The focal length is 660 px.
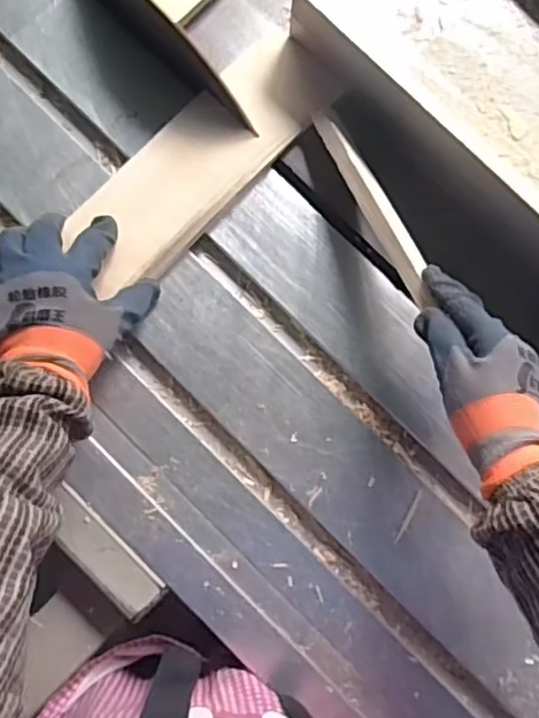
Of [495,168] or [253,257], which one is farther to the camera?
[253,257]

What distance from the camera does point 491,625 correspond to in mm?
554

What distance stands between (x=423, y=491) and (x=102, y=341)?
0.290 meters

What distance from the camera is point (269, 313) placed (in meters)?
0.586

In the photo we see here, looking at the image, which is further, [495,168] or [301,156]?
[301,156]

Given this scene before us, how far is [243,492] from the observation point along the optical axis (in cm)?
55.8

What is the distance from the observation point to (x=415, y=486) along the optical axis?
562mm

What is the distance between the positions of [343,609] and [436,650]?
0.090 meters

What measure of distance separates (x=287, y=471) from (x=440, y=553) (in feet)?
0.473

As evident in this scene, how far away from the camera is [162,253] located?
56.9 cm

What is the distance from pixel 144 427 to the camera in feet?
1.834

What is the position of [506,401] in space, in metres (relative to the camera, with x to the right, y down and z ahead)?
(0.160, 0.028, 0.444)

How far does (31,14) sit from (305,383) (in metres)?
0.422

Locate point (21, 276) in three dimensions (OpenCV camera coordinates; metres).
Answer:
(-0.186, -0.063, 0.503)

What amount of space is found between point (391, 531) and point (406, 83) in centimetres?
37.2

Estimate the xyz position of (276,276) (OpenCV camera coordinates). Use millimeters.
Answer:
(7, -73, 577)

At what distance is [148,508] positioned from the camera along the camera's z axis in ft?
1.814

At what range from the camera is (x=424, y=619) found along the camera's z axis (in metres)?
0.556

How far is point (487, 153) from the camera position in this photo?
52.9 centimetres

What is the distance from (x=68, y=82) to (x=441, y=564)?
1.756 feet
